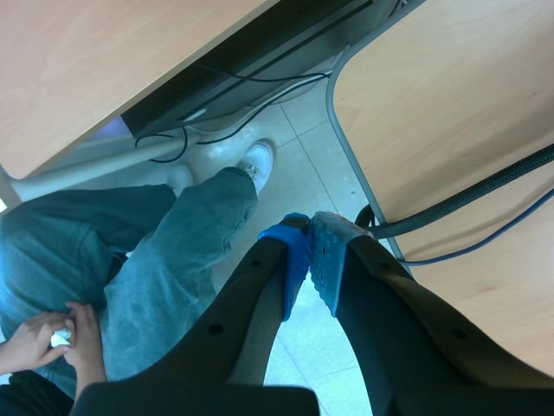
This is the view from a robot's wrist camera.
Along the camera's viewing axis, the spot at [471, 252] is 37 centimetres out.
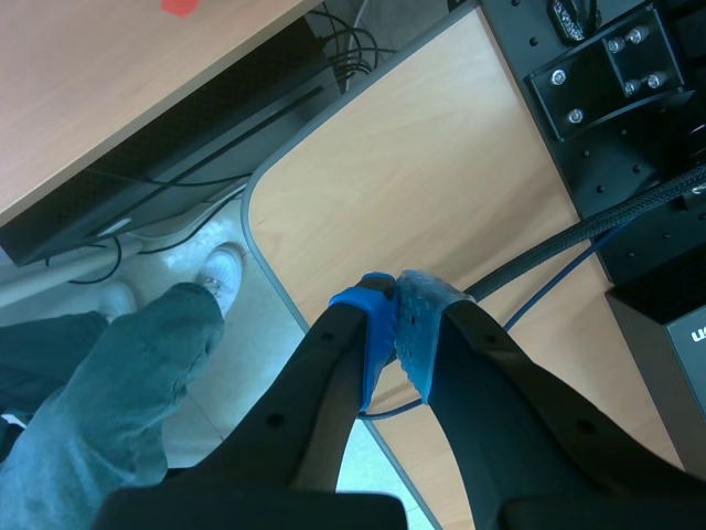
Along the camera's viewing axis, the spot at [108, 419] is 69 centimetres out.
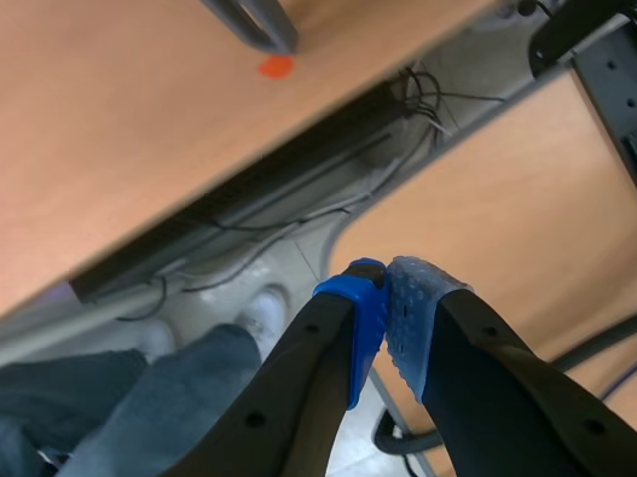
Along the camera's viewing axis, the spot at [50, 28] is 42 centimetres out.
